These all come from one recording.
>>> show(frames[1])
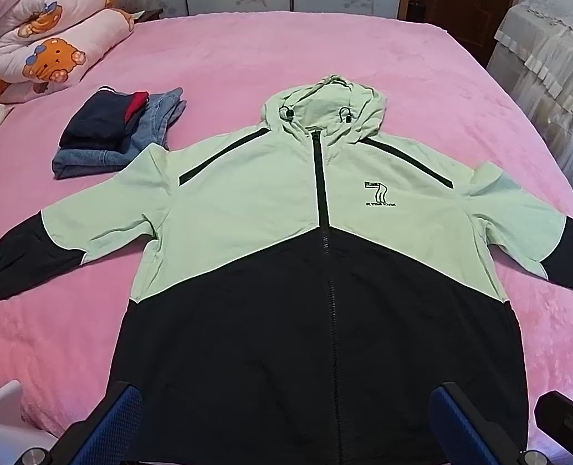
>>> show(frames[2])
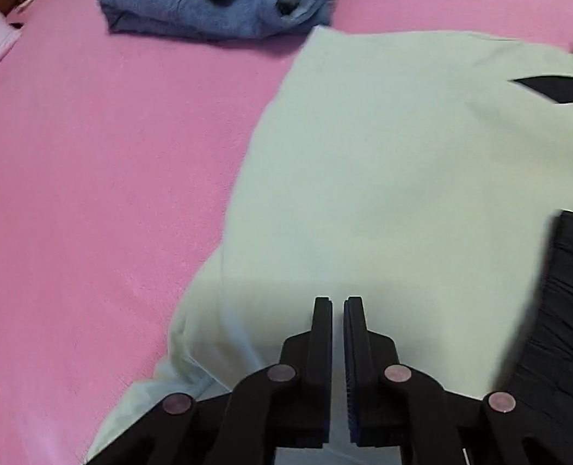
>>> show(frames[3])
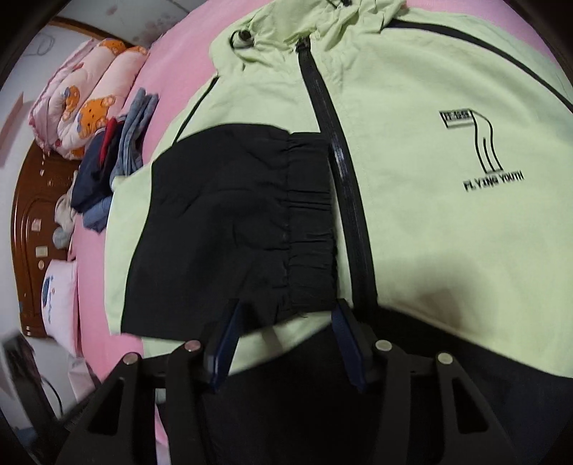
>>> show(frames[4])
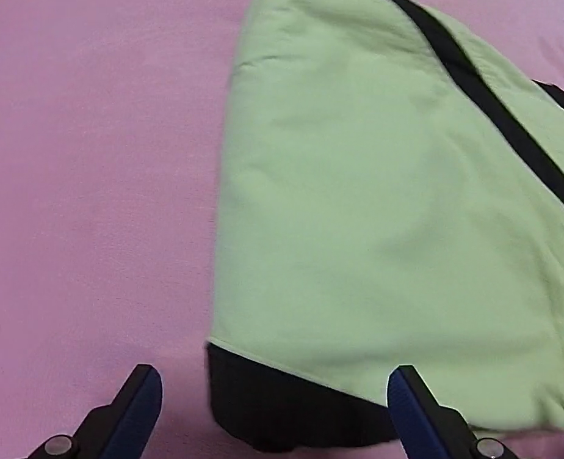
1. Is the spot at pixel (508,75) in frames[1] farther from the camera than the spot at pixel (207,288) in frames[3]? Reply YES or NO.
YES
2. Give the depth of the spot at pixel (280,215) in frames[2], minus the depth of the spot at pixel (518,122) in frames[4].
-8.6 cm
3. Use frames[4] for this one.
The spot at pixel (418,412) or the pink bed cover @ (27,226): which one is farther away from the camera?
the pink bed cover @ (27,226)
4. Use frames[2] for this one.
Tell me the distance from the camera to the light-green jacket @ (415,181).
15.3 cm
